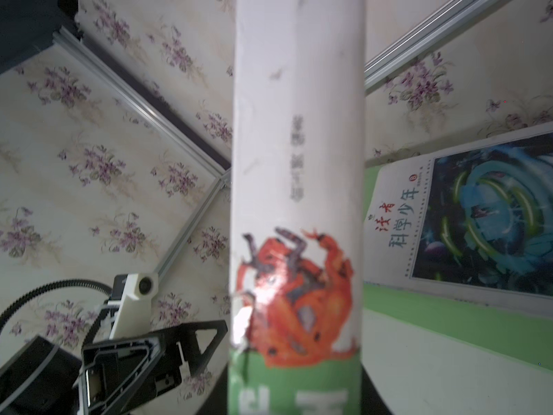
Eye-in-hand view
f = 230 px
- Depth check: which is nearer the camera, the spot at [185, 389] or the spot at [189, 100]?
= spot at [185, 389]
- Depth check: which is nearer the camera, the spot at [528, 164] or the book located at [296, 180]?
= book located at [296, 180]
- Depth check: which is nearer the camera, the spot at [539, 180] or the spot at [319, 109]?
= spot at [319, 109]
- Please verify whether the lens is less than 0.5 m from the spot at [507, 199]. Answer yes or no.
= yes
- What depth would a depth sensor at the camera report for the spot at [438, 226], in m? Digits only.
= 0.251
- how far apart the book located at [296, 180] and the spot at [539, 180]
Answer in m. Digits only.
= 0.280
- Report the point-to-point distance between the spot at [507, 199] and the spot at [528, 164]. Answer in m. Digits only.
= 0.041
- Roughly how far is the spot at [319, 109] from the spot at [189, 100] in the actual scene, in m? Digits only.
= 0.809
